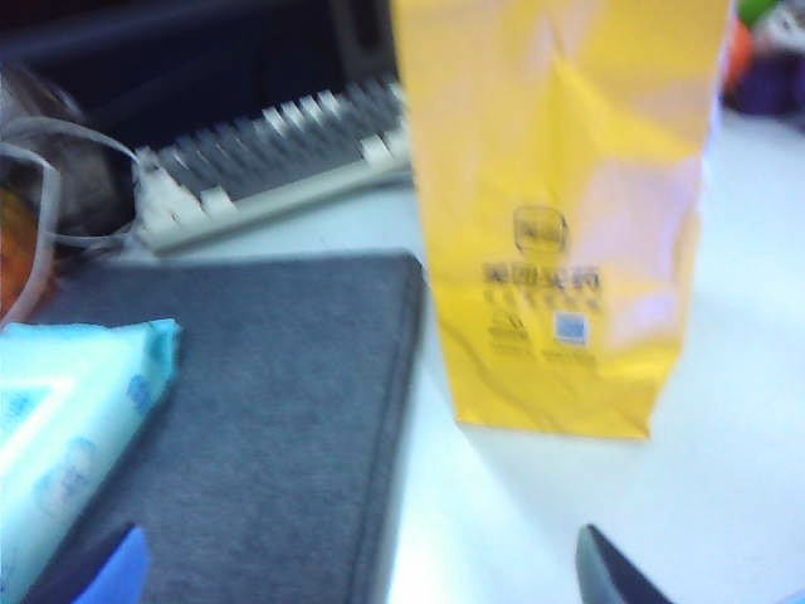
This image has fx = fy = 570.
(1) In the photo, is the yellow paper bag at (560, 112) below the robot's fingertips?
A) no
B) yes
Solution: A
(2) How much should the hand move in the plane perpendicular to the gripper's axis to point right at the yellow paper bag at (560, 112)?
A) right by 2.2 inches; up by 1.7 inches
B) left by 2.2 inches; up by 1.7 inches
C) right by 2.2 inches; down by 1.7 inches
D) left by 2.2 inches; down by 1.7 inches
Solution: A
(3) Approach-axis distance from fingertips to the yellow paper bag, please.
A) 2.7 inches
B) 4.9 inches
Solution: B
